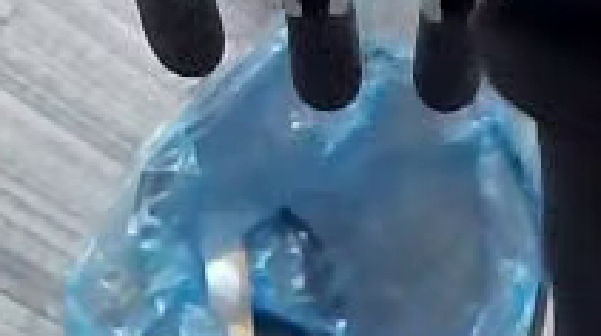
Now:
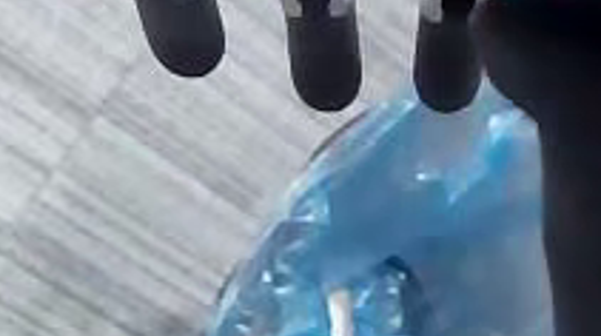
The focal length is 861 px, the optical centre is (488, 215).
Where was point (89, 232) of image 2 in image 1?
out of view
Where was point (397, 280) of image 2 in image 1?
[298, 239]
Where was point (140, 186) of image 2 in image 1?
[21, 147]
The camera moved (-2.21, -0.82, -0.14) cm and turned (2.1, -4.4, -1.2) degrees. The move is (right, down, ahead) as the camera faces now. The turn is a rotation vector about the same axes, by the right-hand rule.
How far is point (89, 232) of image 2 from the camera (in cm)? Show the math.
In image 1: out of view, so can't triangulate
Estimated depth ≈ 55.2 cm
